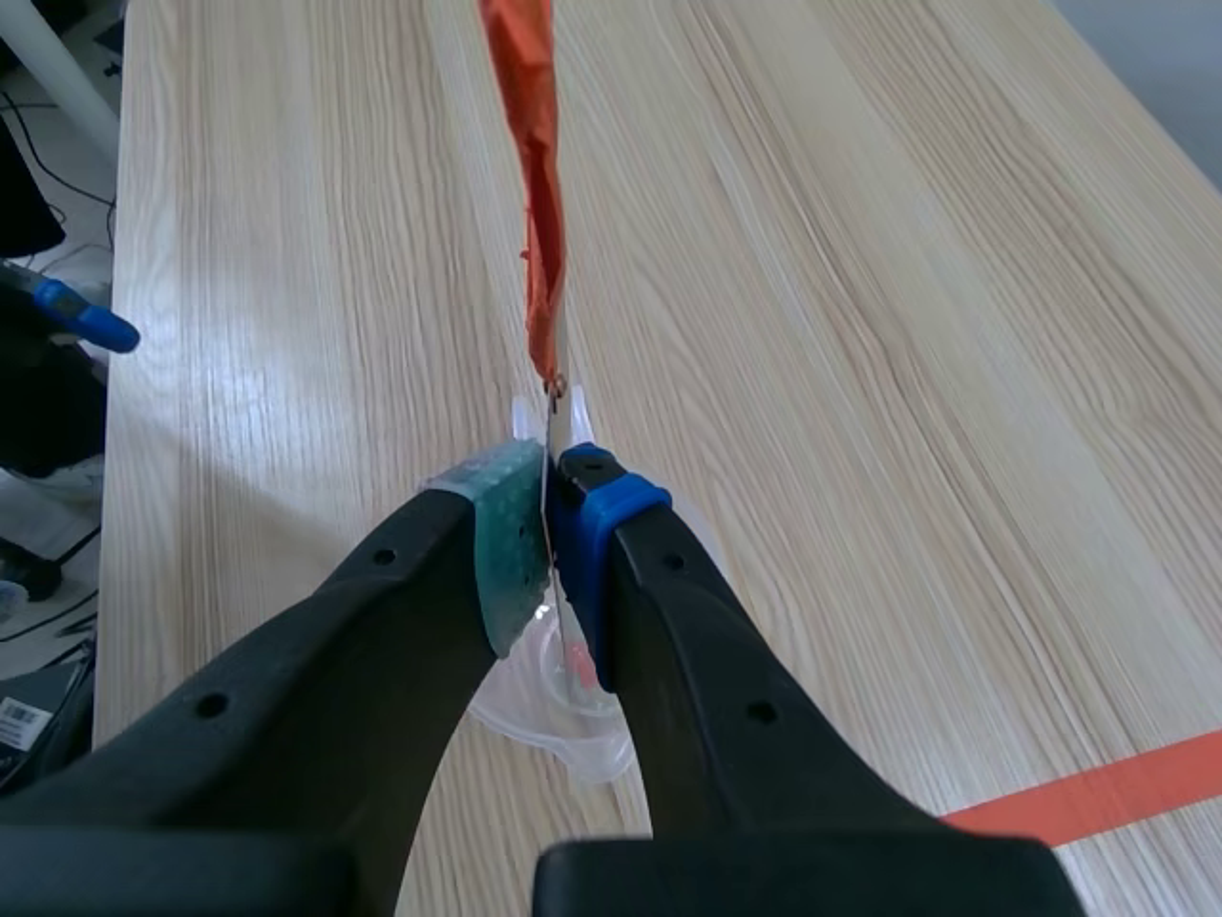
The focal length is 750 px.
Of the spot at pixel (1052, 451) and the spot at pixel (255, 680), the spot at pixel (255, 680) is higher.
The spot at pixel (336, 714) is 24.1 centimeters above the table.
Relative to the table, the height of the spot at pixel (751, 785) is 25.2 centimeters.
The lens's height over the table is 31.6 centimeters.
